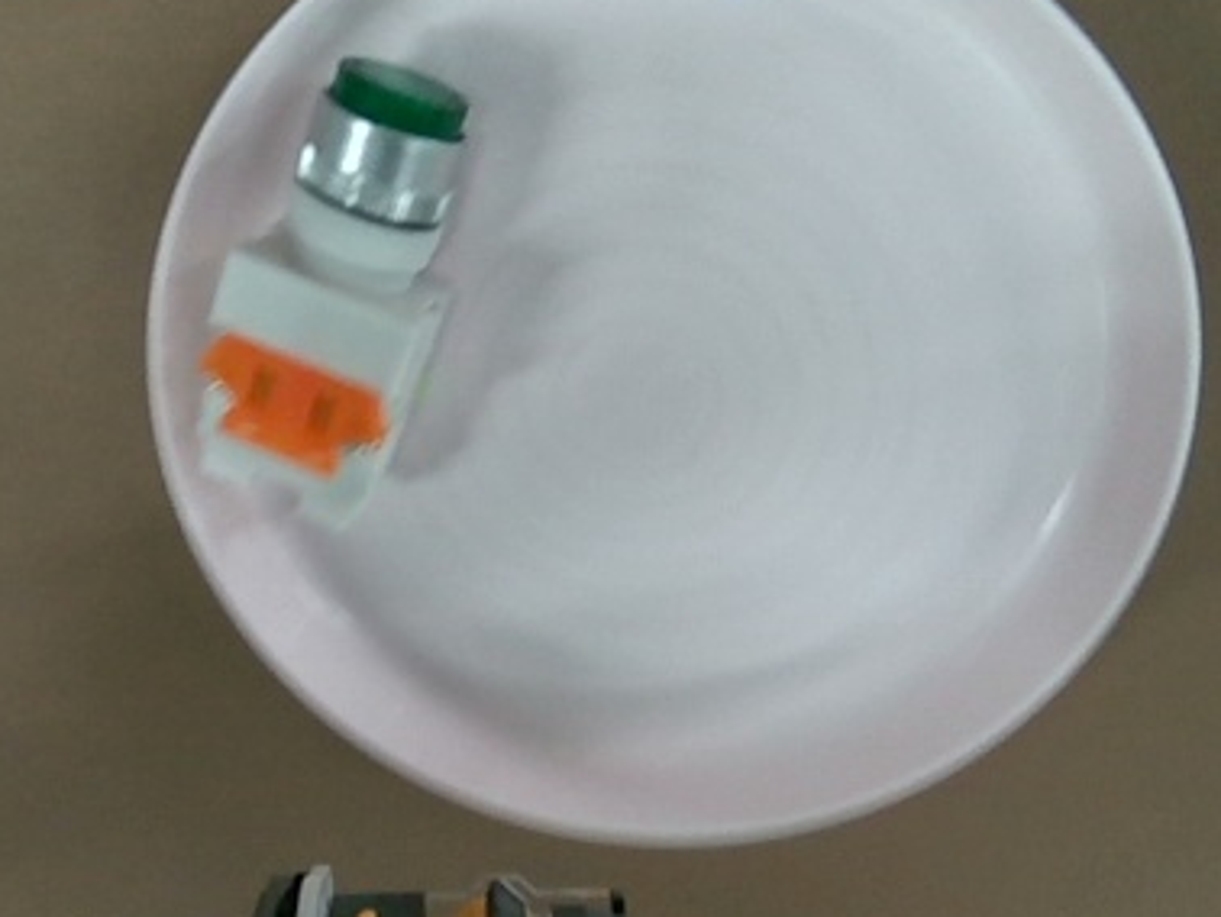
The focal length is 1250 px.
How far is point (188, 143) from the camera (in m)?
0.239
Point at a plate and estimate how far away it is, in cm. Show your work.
Location: (789, 466)
Edges: (150, 347), (1196, 347)
Size in the image = 1196 - 150 = 1046 px
Actual size ≈ 18.1 cm
Distance = focal length × actual size / size in the image = 1250 × 18.1 / 1046 = 21.6 cm
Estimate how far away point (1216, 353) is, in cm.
21.5
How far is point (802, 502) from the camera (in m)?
0.243
